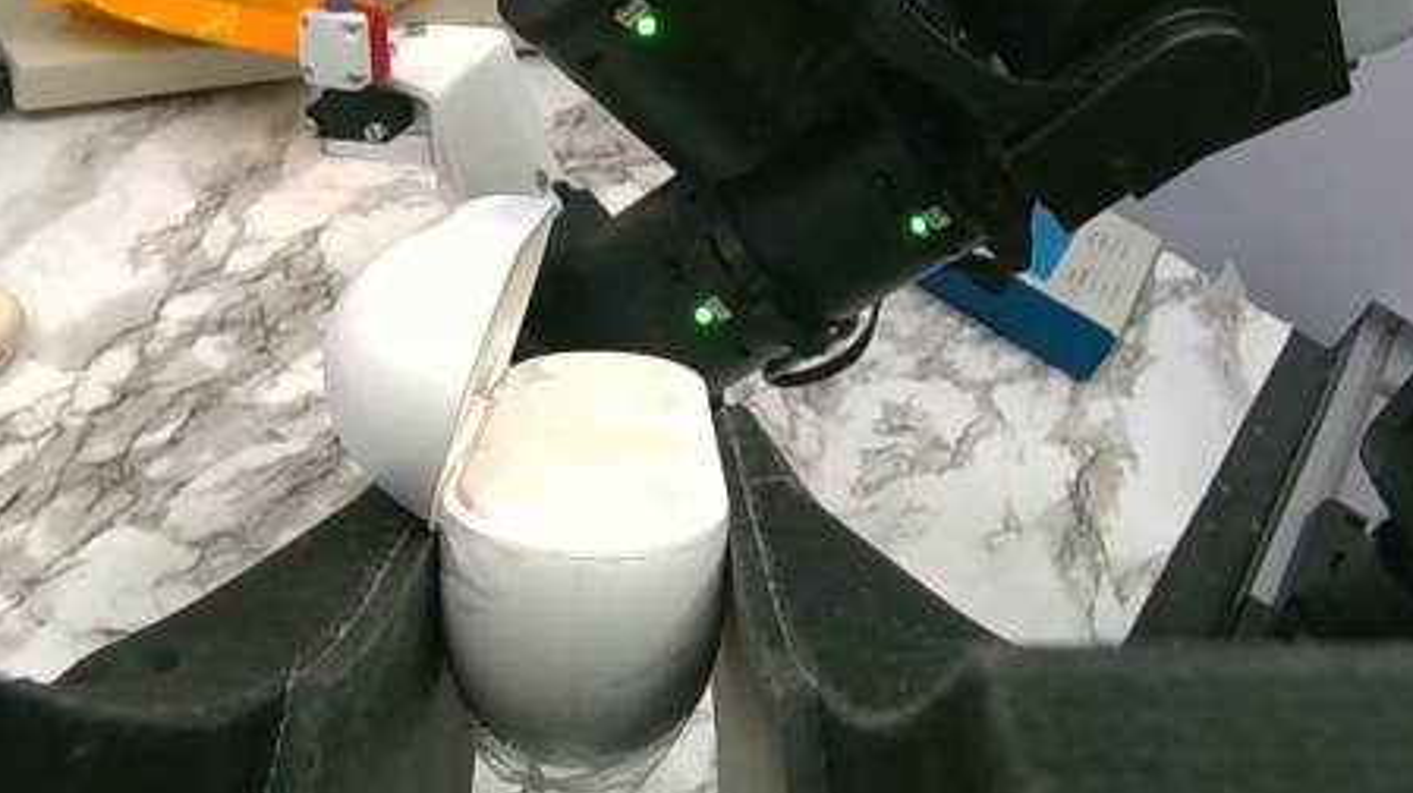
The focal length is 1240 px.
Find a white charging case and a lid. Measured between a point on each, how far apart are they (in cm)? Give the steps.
White charging case: at (564, 470), depth ≈ 10.4 cm
Lid: at (426, 328), depth ≈ 10.2 cm
Offset in the image plane ≈ 1.6 cm
Depth offset = 10.4 - 10.2 = 0.2 cm
Straight-line distance = sqrt(offset in the image plane^2 + depth offset^2) = sqrt(1.6^2 + 0.2^2) = 1.6 cm
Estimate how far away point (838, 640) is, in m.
0.08
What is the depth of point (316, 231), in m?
0.53
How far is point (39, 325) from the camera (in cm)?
44.3
